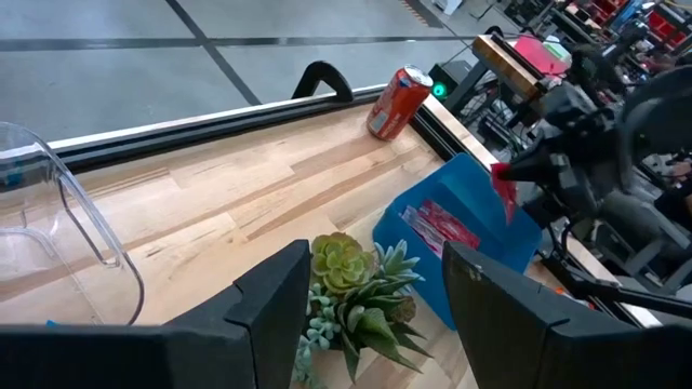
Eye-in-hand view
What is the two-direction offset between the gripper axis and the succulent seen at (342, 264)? left: 0.6 inches, then down: 4.4 inches
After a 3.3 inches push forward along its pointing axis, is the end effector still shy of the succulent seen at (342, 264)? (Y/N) Y
